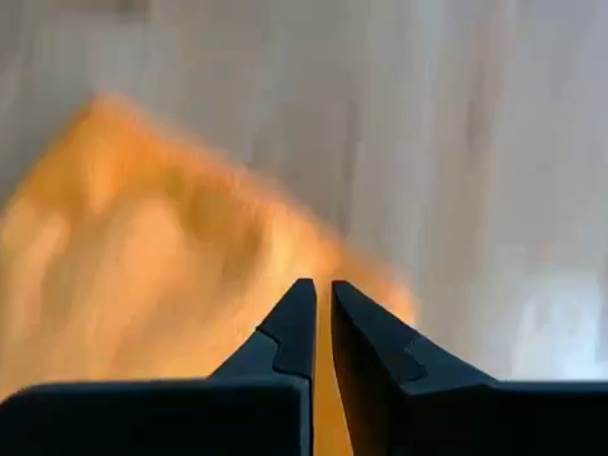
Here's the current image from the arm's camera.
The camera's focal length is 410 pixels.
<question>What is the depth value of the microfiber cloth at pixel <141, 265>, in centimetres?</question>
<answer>14.7</answer>
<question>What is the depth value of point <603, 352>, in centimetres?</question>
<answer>24.3</answer>
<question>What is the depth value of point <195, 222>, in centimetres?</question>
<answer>15.5</answer>
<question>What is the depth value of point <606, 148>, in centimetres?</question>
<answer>22.7</answer>
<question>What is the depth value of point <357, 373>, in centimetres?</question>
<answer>7.4</answer>
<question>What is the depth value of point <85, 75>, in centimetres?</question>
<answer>15.4</answer>
